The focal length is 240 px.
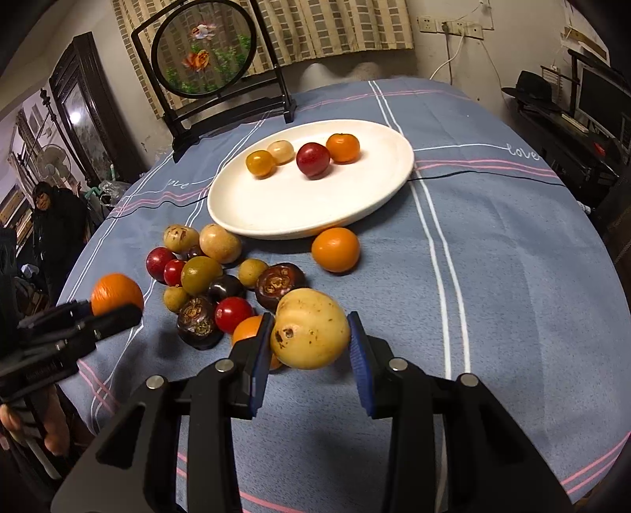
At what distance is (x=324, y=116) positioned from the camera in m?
0.440

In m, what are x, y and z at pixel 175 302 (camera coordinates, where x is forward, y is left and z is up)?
(0.202, 0.131, -0.042)

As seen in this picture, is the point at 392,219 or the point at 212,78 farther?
the point at 212,78

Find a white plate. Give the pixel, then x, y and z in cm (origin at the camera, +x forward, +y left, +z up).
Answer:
[308,205], at (26.0, 0.5, 5.7)

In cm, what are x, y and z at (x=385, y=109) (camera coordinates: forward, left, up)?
(38.9, -14.1, 28.7)

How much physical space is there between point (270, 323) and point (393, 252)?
12.6 cm

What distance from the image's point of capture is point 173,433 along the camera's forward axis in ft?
0.170

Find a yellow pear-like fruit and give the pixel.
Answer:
(310, 328)

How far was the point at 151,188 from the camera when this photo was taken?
473mm

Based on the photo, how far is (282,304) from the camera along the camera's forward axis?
111 mm

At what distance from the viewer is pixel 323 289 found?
0.624 ft

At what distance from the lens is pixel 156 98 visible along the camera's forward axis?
38.05 inches

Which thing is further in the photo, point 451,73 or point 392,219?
point 451,73

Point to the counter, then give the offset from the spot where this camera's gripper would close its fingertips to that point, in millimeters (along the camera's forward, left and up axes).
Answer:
(493, 257), offset (30, -147, 37)

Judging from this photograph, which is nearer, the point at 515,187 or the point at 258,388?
the point at 258,388

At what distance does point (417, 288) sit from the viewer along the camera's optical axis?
0.165 metres

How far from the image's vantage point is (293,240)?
0.232 meters

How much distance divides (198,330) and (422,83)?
2.337ft

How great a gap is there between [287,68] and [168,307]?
47.25 inches

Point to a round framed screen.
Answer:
(205, 51)

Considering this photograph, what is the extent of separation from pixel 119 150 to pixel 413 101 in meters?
1.758
